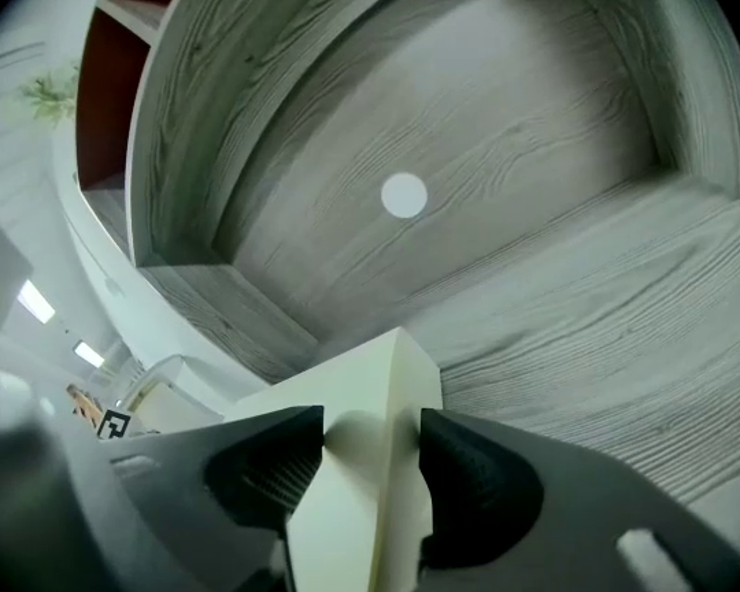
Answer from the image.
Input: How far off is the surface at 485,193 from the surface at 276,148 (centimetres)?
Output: about 24 centimetres
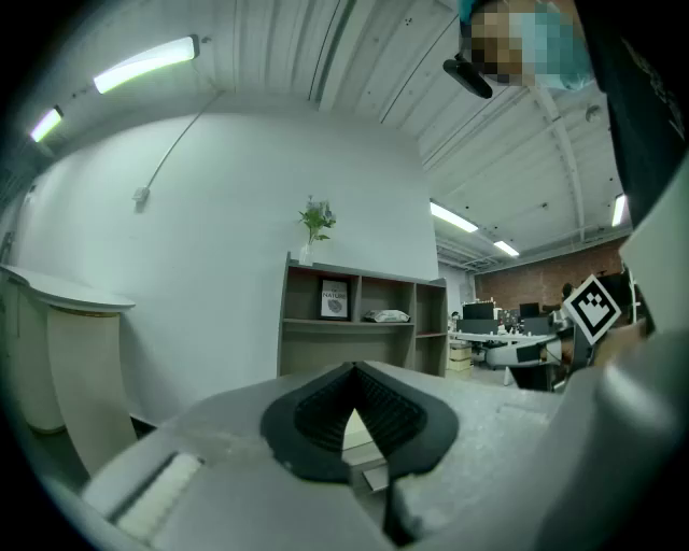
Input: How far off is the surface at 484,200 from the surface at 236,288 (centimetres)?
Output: about 334 centimetres
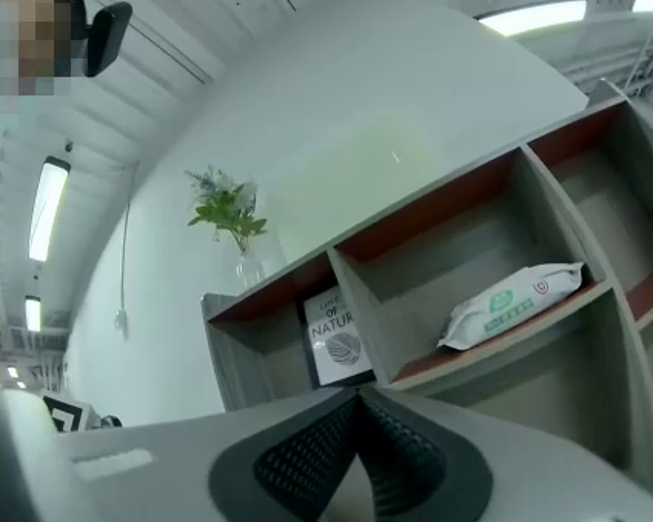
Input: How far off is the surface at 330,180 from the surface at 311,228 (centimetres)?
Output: about 12 centimetres
